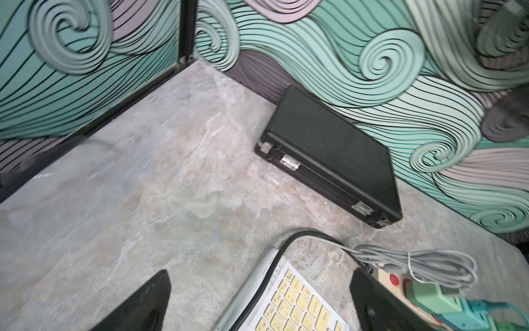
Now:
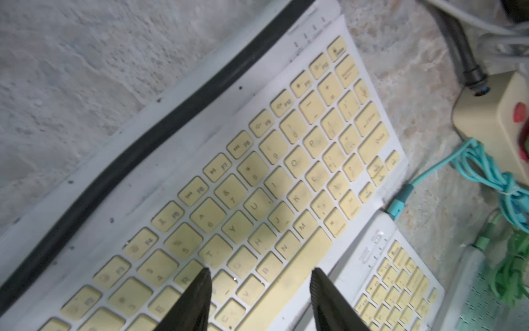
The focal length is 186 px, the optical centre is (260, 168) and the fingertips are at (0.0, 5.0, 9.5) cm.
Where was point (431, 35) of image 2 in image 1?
[332, 248]
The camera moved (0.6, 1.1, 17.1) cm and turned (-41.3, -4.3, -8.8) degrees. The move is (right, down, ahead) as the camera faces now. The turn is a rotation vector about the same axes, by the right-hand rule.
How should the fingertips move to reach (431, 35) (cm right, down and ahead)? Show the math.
Match in image 1: (332, 248)
Lens distortion: small
Without the rotation = (332, 248) rotated by (41.3, 4.3, 8.8) degrees = (342, 119)
Disparity in x = 342 - 431 = -89 px
Pixels from centre = 342 - 260 = 82 px
Depth = (focal length · move right - pixels from centre · move ahead) / disparity = (186 · 0.6 - 82 · 17.1) / (-89) = (111.6 - 1402.2) / (-89) = -1290.6 / (-89) = 14.5 cm
Right of the camera ≈ 13.3 cm
Down from the camera ≈ -9.8 cm
From the fingertips = (right, down, depth) - fingertips = (13.3, -9.8, 14.5) - (0.0, 5.0, 9.5) = (13.3, -14.8, 5.0) cm
Between the fingers? no
